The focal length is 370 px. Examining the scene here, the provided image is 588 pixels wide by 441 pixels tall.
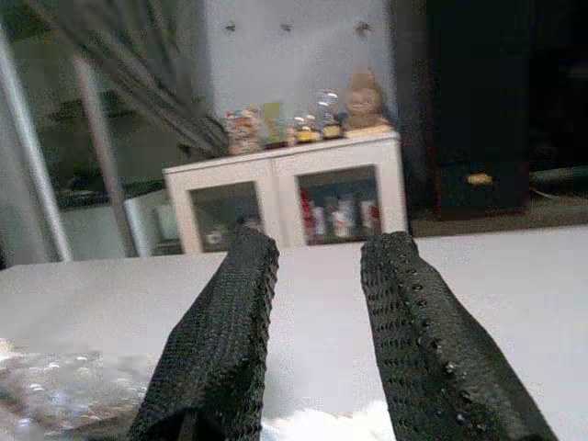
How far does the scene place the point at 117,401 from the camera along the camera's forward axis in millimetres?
297

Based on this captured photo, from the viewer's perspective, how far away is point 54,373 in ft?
0.970

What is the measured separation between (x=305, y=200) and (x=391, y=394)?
3.530 feet

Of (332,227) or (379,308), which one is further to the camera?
(332,227)

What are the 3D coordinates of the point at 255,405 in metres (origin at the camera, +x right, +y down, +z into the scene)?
(-0.007, 0.035, 0.070)

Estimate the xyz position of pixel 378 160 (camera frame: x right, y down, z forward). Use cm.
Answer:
(23.5, -16.2, 104.1)

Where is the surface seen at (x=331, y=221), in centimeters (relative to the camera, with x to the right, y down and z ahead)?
(11.6, 1.1, 118.1)

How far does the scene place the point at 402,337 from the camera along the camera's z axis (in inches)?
2.79

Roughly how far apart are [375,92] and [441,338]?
1292 millimetres

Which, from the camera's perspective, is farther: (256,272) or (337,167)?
(337,167)

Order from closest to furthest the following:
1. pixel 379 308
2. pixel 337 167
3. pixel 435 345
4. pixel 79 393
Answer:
pixel 435 345, pixel 379 308, pixel 79 393, pixel 337 167

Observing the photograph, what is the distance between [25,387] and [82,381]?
0.037 metres

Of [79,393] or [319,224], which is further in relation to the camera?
[319,224]

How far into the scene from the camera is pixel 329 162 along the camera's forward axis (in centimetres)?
107.6

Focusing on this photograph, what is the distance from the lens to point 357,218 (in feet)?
3.807

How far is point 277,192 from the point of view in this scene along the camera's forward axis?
3.724 ft

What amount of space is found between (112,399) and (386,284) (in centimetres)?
30.1

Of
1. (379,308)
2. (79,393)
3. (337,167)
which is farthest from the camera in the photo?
(337,167)

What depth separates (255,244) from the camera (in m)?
0.089

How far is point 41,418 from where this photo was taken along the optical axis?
0.898ft

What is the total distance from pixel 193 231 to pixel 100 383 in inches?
37.19

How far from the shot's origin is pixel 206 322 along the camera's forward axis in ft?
0.209

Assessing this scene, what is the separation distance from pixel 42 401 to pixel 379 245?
0.306 m
